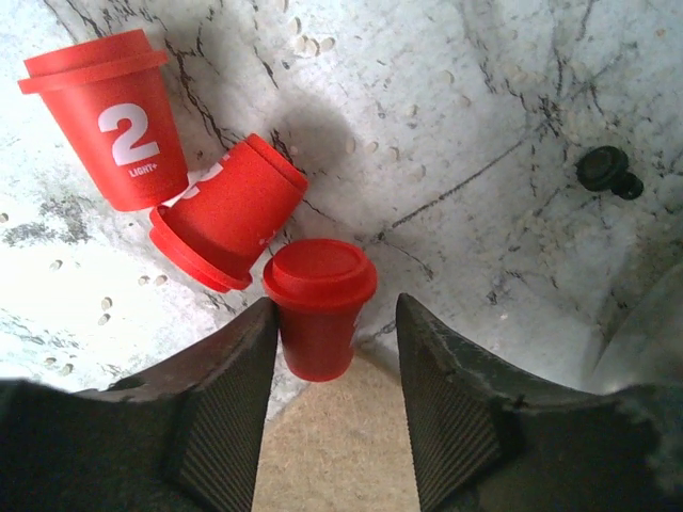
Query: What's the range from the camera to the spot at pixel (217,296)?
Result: 6 in or so.
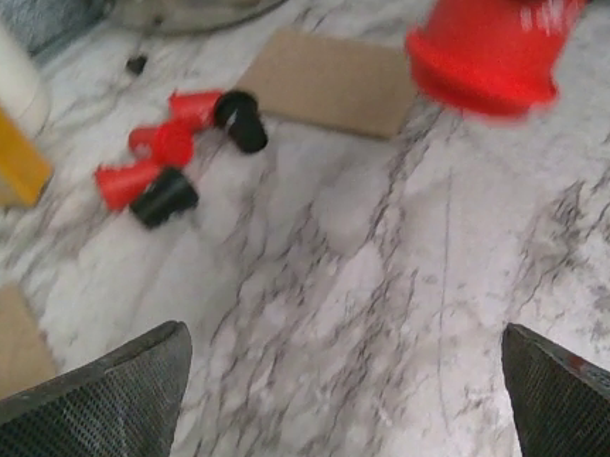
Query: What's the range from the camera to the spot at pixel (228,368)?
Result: 13 in or so.
